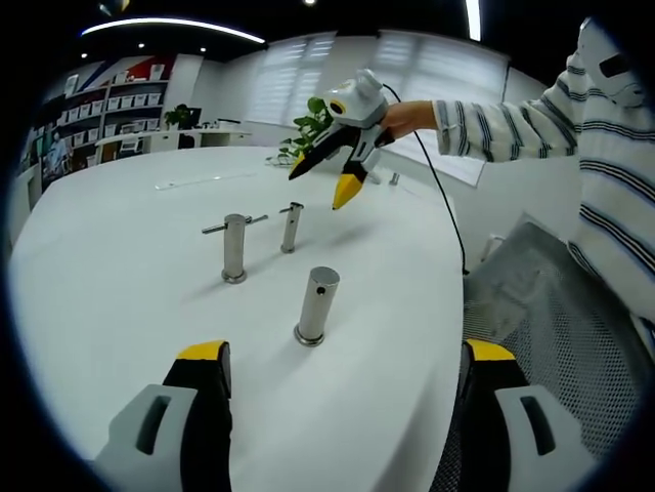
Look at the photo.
[request] Let's figure out how wide the metal pin @ (x=323, y=279) is.
[reply] 1.8 centimeters
[request] Camera-to-potted plant @ (x=317, y=122) range?
[reply] 73.6 centimeters
[request] i need the depth for the metal pin @ (x=323, y=279)
[reply] 13.6 centimeters
